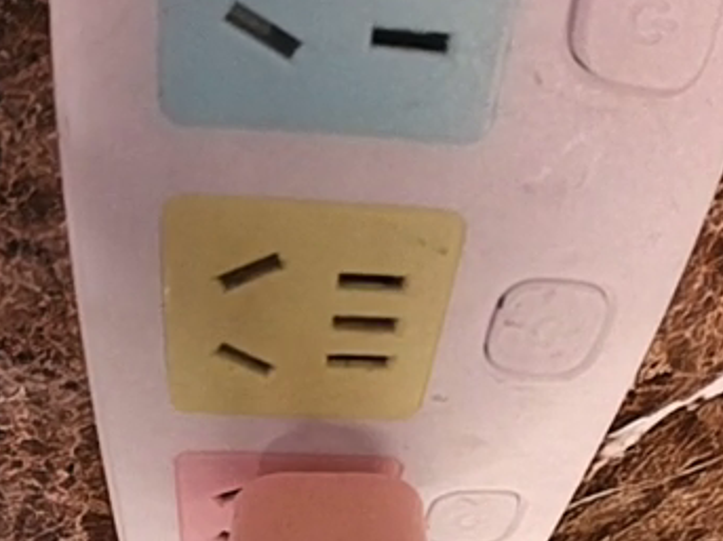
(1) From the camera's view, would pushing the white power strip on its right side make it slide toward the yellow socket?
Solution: yes
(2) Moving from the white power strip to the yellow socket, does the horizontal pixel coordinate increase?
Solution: no
